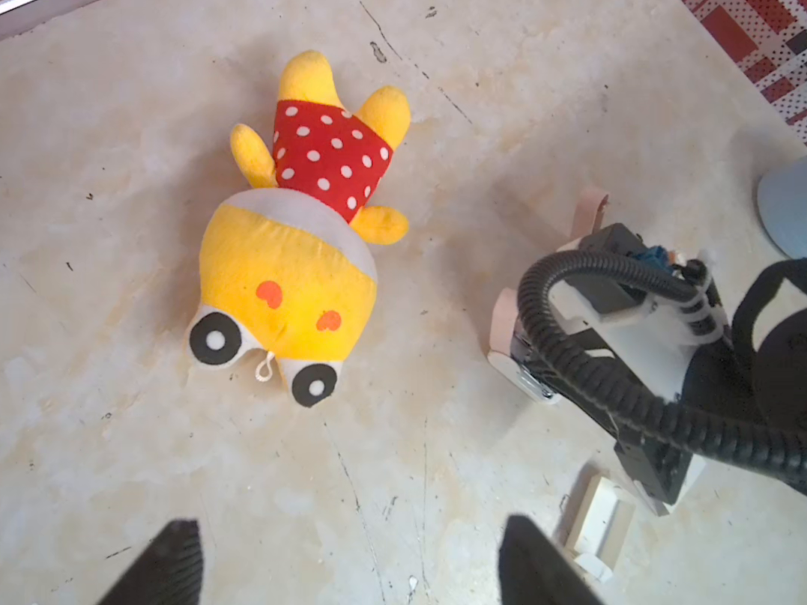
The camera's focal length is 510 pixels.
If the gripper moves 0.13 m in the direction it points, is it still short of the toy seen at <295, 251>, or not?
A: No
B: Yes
B: Yes
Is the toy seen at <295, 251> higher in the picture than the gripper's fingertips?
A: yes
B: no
A: yes
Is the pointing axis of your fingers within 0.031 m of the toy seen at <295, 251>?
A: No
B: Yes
A: No
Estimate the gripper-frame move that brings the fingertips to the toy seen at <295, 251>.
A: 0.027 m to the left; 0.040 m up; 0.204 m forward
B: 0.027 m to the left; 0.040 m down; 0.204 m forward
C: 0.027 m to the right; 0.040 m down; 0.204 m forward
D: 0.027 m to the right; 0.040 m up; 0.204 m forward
B: 0.027 m to the left; 0.040 m down; 0.204 m forward
